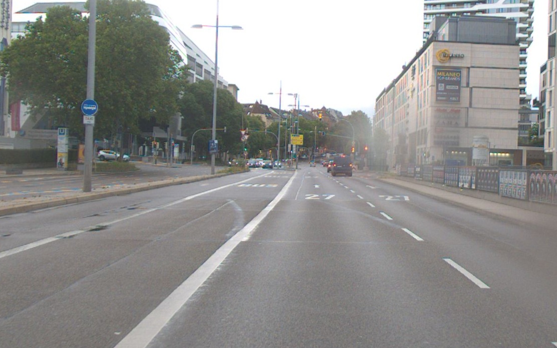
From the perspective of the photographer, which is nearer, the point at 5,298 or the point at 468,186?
the point at 5,298

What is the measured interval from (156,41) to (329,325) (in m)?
72.7

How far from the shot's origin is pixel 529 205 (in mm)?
25040

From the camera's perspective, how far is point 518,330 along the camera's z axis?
7.41 meters

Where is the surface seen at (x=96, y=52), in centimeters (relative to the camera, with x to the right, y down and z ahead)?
(-1630, -1048, 7455)

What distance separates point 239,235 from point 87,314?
868 cm

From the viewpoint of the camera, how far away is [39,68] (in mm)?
75097

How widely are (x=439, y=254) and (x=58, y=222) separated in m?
10.3

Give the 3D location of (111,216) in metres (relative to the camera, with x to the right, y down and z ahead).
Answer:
(-4.57, 1.11, 22.77)

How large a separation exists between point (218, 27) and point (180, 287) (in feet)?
207

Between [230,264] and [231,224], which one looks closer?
[230,264]

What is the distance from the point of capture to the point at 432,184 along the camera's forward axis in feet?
149

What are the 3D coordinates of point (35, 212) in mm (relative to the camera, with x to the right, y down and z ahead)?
(-6836, 1024, 23639)

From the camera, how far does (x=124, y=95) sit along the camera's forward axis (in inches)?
3045

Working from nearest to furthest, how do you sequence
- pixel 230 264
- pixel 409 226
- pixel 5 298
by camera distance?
pixel 5 298 → pixel 230 264 → pixel 409 226

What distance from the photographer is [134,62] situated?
252ft

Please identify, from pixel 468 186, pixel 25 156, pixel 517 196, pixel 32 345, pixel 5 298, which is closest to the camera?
pixel 32 345

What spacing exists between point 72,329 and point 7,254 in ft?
20.1

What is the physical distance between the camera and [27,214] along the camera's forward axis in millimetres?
22669

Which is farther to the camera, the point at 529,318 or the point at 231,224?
the point at 231,224

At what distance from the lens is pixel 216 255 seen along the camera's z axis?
43.9 feet

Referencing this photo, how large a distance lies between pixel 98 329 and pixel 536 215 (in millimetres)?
17141

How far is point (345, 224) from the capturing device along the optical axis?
20232mm
